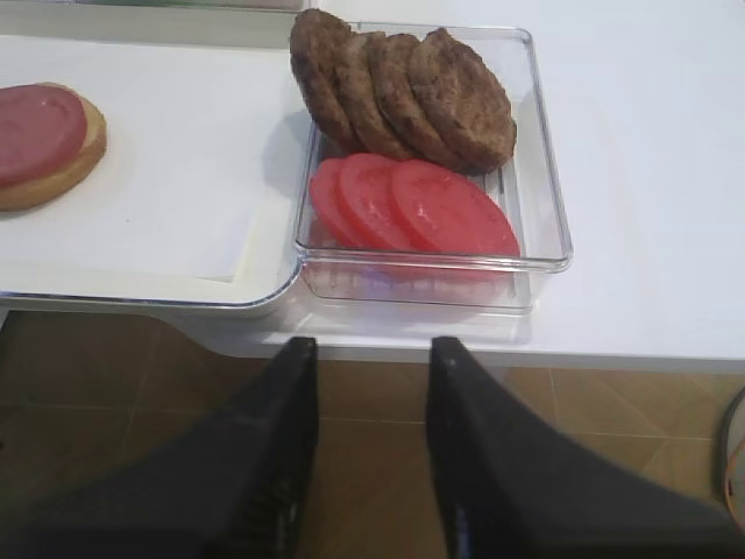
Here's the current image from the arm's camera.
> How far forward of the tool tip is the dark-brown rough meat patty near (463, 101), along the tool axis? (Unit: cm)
25.0
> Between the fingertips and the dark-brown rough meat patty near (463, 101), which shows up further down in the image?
the fingertips
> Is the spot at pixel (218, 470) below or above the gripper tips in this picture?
below
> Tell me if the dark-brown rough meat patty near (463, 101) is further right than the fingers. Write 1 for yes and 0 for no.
1
